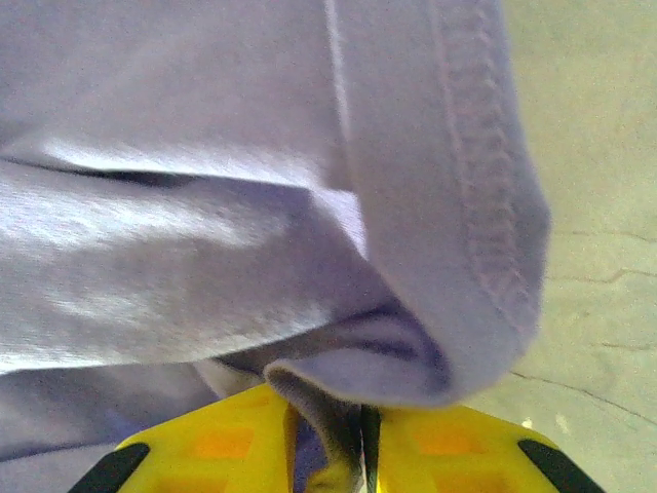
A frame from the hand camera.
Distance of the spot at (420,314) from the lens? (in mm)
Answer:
Depth: 81 mm.
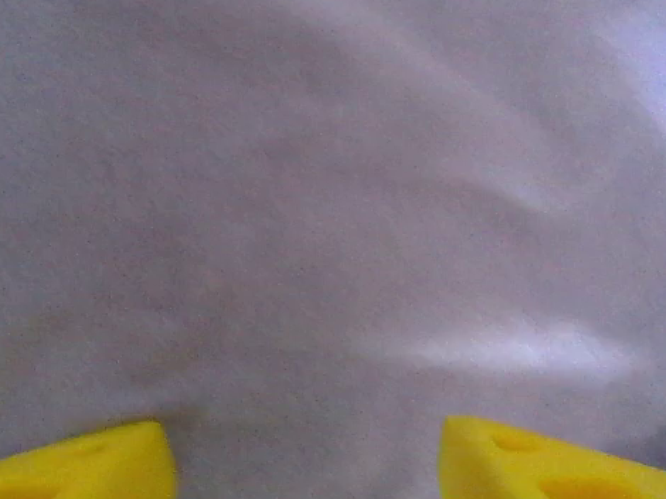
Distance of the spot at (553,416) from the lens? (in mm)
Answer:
Depth: 140 mm.
